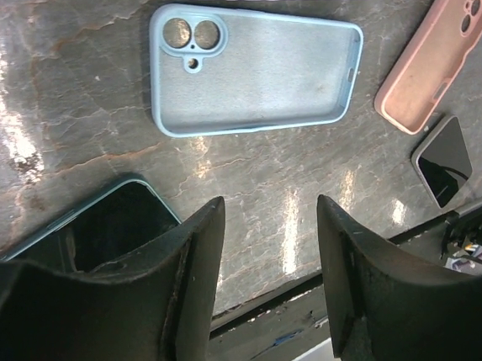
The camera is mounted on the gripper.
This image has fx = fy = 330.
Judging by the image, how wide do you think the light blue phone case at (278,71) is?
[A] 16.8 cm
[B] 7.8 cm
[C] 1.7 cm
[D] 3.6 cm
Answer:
[B]
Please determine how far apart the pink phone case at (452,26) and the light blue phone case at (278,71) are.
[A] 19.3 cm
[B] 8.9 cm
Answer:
[A]
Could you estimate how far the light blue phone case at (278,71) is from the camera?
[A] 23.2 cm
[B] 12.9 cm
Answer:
[A]
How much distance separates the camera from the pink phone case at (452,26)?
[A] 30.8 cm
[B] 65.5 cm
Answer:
[A]
